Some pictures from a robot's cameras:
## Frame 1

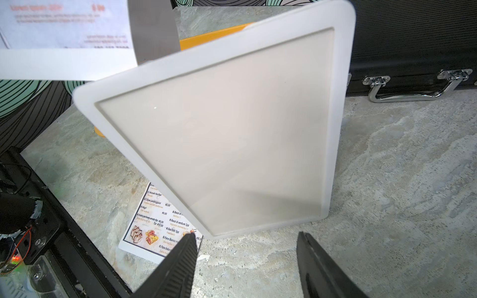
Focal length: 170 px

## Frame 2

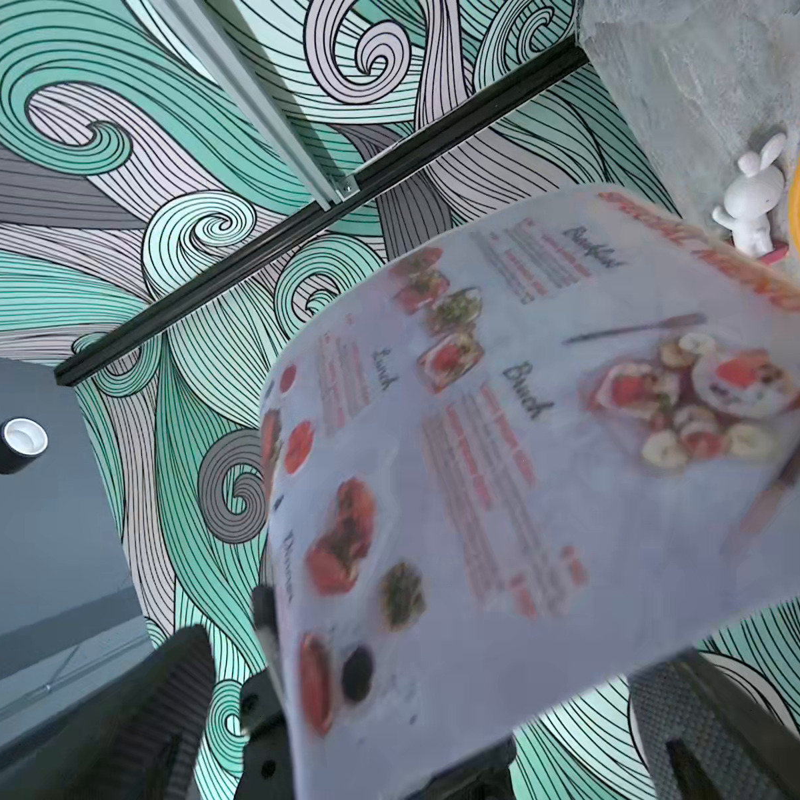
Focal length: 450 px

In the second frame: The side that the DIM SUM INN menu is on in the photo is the right.
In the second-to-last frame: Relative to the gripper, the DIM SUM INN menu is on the left.
